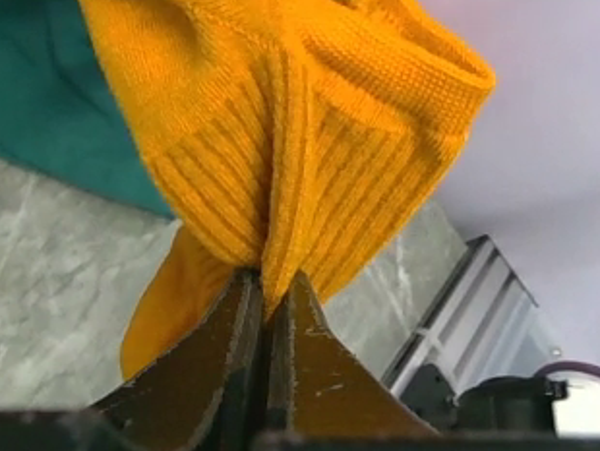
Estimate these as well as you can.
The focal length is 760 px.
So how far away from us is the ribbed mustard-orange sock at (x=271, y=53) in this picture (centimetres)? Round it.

Approx. 12 centimetres.

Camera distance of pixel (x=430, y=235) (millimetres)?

Approx. 697 millimetres.

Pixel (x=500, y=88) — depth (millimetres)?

Approx. 675 millimetres.

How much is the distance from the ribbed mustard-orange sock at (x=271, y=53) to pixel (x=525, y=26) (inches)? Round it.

Approx. 22 inches.

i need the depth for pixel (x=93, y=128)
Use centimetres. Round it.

Approx. 46 centimetres.

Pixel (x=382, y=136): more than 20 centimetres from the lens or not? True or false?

False.

